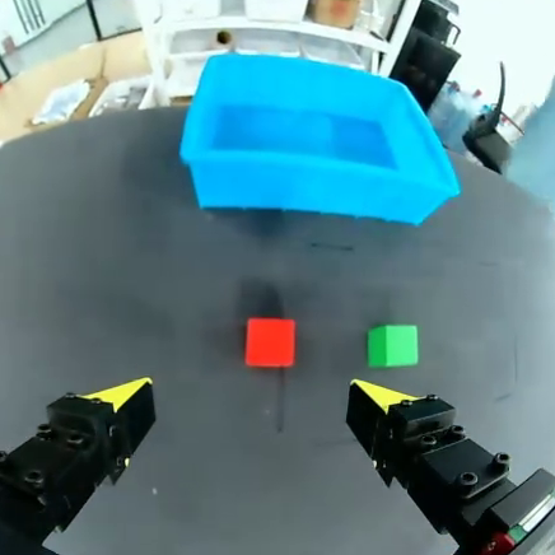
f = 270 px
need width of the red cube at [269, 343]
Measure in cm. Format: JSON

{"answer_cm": 3.3}

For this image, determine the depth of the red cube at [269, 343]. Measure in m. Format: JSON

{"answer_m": 0.169}

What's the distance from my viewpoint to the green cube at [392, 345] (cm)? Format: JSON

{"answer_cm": 17.3}

